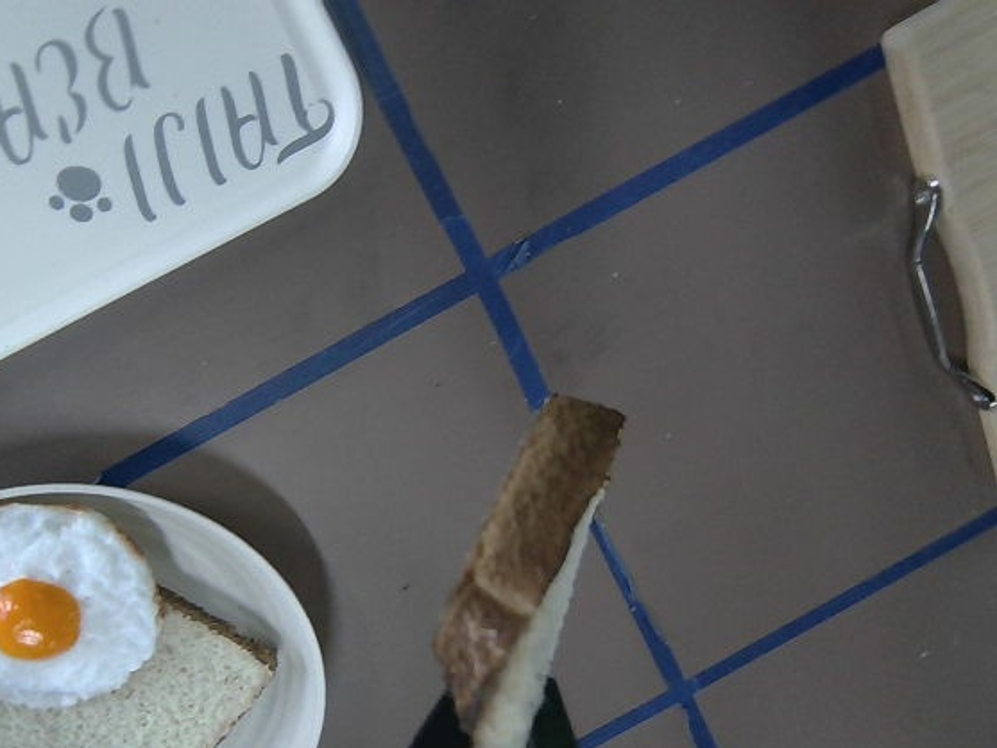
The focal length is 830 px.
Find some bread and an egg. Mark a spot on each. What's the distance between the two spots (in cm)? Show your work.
Bread: at (502, 621), depth: about 14.4 cm
Egg: at (33, 598), depth: about 31.2 cm
Difference across the image: about 16.6 cm
Depth difference = 31.2 - 14.4 = 16.8 cm
Total distance = sqrt(difference across the image^2 + depth difference^2) = sqrt(16.6^2 + 16.8^2) = 23.6 cm
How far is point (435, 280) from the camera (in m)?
0.334
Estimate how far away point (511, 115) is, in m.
0.319
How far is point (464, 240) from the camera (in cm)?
33.1
